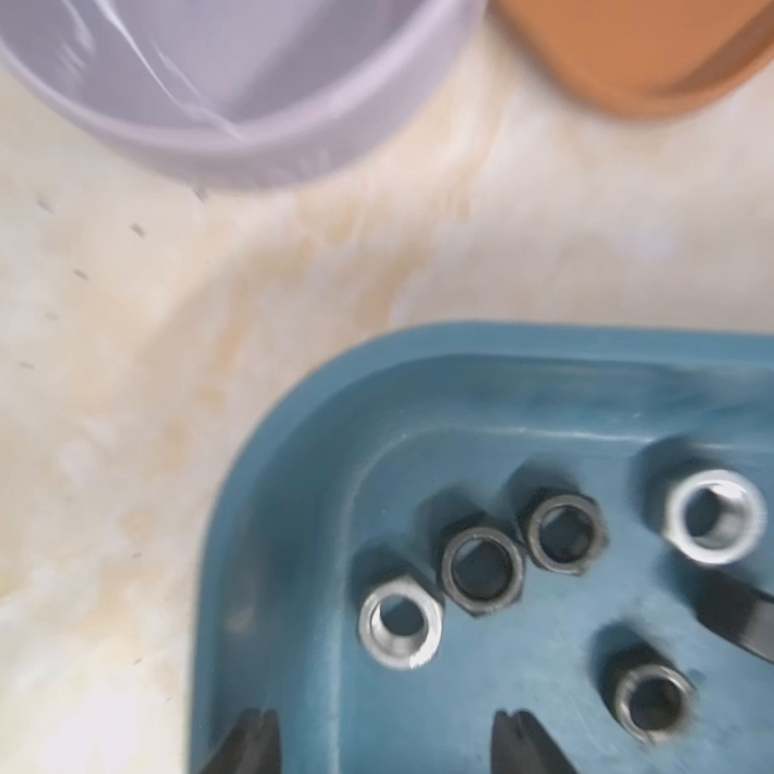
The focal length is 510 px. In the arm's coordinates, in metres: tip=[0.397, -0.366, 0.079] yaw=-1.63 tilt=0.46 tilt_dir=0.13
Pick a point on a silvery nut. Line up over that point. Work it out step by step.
Silvery nut: pixel (400, 626)
Where the gripper would land: (385, 616)
Error right in the image ≈ 0.004 m
Error up in the image ≈ -0.003 m
Image right, in the arm's axes = (cos(yaw), sin(yaw)) = (cos(-1.63), sin(-1.63)) = (-0.059, -0.998)
Image up, in the arm's axes = (-sin(yaw), cos(yaw)) = (0.998, -0.059)
Move = error right × image right + error up × image up = 0.004 × (-0.059, -0.998) + (-0.003) × (0.998, -0.059) = (-0.003, -0.004) m
Target = tip + move = (0.397, -0.366) + (-0.003, -0.004) = (0.394, -0.370) m
Length of the move = √((-0.003)² + (-0.004)²) = 0.005 m
Lined up to begin with (within 0.02 m)? 0.005 < 0.02, so yes
